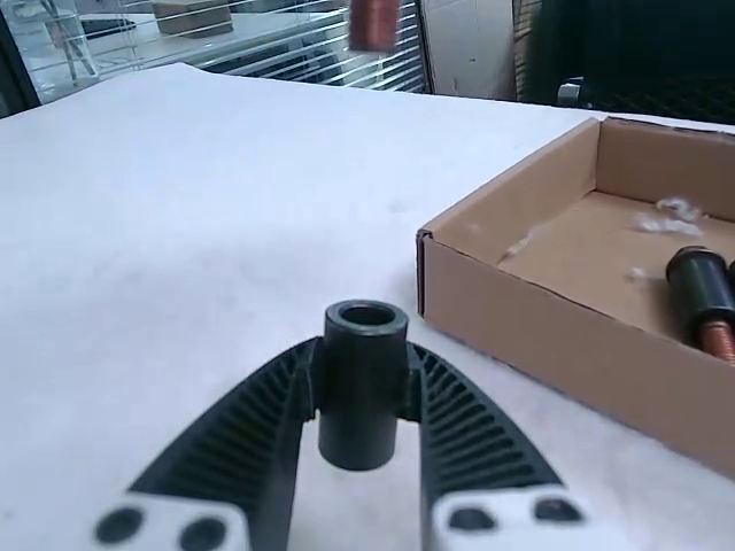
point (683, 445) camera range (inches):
6
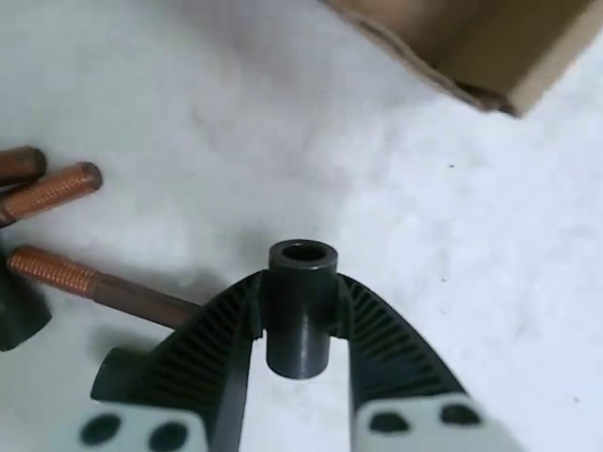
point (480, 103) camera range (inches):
3
